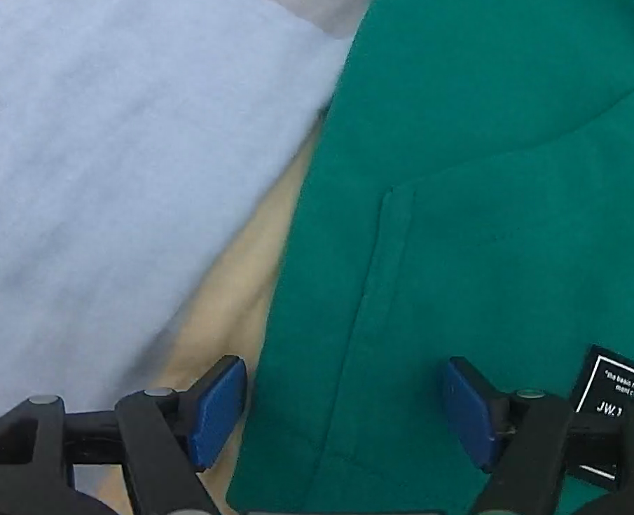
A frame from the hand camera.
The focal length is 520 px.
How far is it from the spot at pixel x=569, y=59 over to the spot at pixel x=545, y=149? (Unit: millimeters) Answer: Straight line: 59 millimeters.
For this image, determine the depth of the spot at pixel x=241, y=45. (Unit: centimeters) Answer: It's 21.0 centimeters away.
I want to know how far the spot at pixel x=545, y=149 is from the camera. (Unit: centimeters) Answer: That's 20.0 centimeters.
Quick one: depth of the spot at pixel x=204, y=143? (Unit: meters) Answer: It's roughly 0.192 meters from the lens.
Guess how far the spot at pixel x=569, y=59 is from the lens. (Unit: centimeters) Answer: Roughly 21.8 centimeters.
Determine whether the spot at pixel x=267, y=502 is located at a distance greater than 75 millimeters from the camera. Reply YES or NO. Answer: YES
